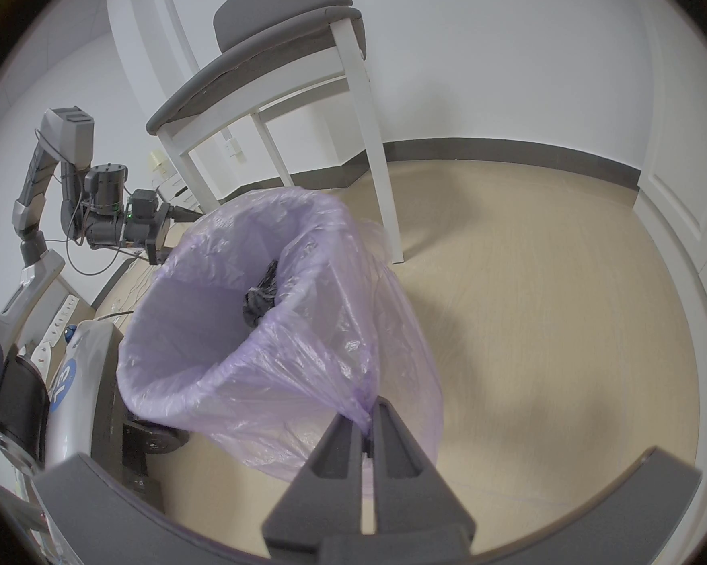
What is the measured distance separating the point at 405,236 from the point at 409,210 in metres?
0.122

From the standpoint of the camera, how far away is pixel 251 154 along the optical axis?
3.042 ft

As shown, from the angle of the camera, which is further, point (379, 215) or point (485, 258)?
point (379, 215)

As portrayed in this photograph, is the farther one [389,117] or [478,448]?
[389,117]

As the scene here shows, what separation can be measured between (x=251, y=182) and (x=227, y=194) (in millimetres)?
181

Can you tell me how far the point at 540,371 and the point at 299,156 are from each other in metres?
1.015

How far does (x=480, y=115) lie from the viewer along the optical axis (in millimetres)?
578

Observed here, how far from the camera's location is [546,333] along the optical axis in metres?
0.239

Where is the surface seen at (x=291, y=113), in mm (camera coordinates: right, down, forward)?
(-245, -652, 665)

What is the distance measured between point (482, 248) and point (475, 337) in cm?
20.9

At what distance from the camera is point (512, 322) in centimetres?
27.3

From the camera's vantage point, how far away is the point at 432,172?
70.7 centimetres

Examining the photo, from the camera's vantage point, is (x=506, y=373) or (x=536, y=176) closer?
(x=506, y=373)

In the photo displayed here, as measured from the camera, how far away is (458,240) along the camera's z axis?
0.426 meters

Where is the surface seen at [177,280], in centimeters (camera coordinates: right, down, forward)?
(-18.5, -0.3, 18.2)

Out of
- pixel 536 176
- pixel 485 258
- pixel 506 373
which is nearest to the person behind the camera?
pixel 506 373

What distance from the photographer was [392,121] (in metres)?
0.765

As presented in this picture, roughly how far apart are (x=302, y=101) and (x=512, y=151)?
0.774 metres

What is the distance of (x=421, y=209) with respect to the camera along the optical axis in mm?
549

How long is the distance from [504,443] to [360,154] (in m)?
1.006

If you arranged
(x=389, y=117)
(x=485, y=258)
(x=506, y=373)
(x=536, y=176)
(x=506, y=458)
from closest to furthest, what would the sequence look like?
(x=506, y=458) < (x=506, y=373) < (x=485, y=258) < (x=536, y=176) < (x=389, y=117)

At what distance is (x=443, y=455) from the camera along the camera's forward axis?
7.59 inches

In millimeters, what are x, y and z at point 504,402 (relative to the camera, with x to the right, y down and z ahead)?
(196, 156, 206)
